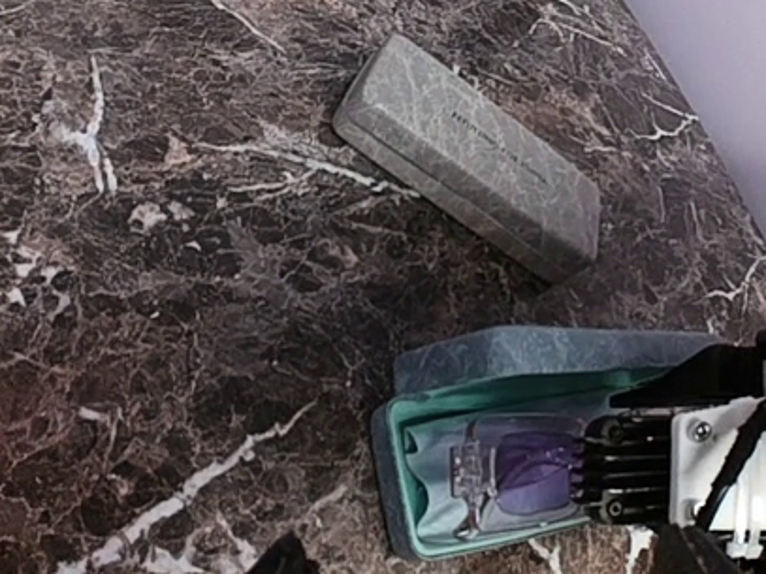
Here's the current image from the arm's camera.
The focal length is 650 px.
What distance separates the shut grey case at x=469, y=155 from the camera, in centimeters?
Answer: around 32.6 cm
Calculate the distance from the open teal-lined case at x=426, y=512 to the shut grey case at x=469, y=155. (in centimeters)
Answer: around 17.4 cm
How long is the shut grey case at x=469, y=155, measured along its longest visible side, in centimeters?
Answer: around 16.1 cm
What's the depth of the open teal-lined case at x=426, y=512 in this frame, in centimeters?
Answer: around 23.5 cm
